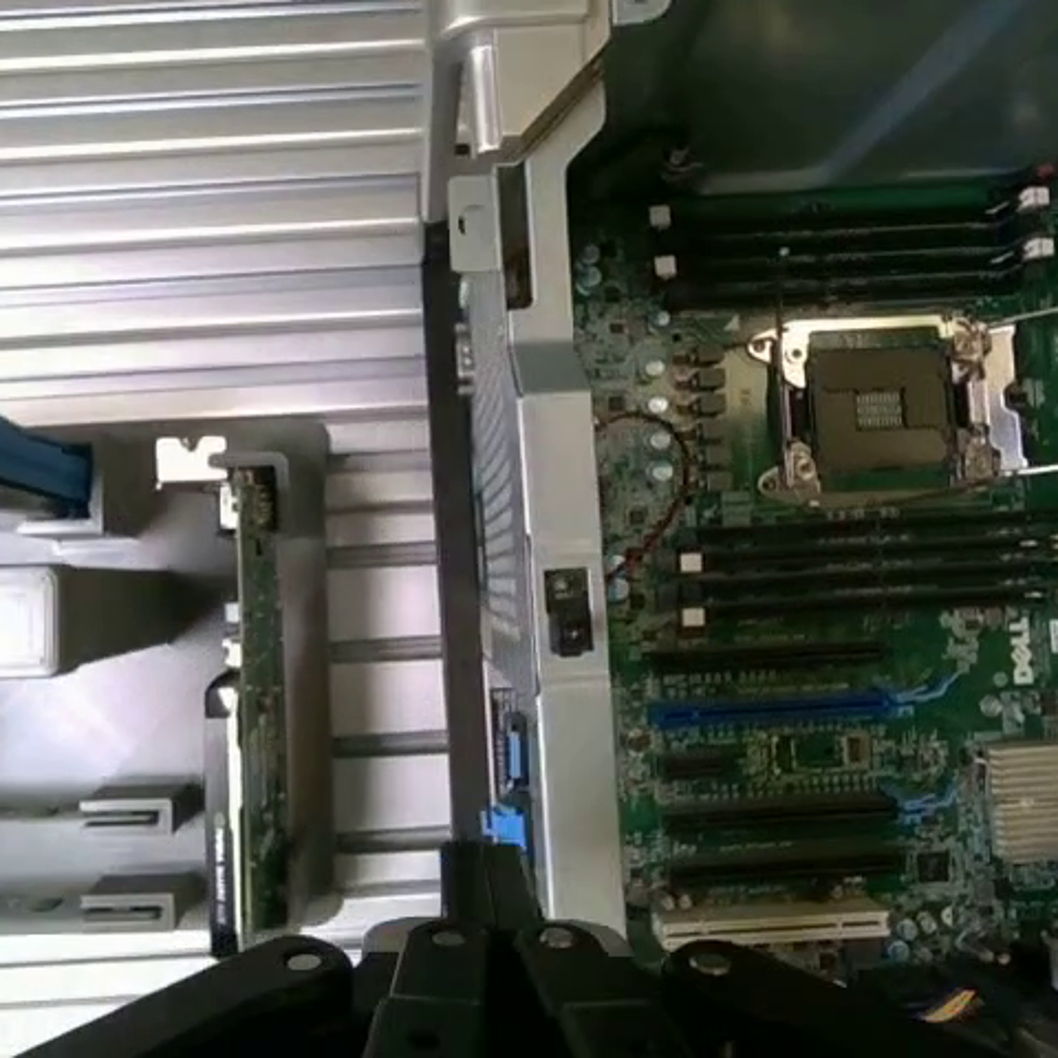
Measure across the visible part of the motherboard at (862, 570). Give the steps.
True span: about 30.8 cm
Opposite edges: (844, 193), (881, 962)
Span in the image = sqrt((881 - 844)^2 + (962 - 193)^2) = 770 px
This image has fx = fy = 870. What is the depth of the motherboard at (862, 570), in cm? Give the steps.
Distance from the camera = focal length * true span / span in the image = 870 * 30.8 / 770 = 34.8 cm
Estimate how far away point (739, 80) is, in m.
0.28
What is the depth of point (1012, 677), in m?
0.34
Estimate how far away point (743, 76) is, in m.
0.27
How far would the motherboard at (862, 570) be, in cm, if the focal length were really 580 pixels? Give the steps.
Distance from the camera = focal length * true span / span in the image = 580 * 30.8 / 770 = 23.2 cm
